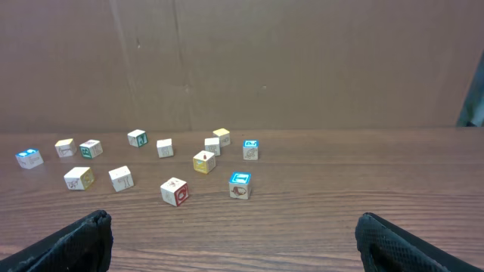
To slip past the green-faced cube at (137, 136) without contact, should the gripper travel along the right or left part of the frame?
Right
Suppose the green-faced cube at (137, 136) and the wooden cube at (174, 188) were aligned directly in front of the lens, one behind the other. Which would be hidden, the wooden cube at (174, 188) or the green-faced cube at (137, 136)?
The green-faced cube
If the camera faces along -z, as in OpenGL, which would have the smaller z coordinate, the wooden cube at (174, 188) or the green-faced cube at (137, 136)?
The green-faced cube
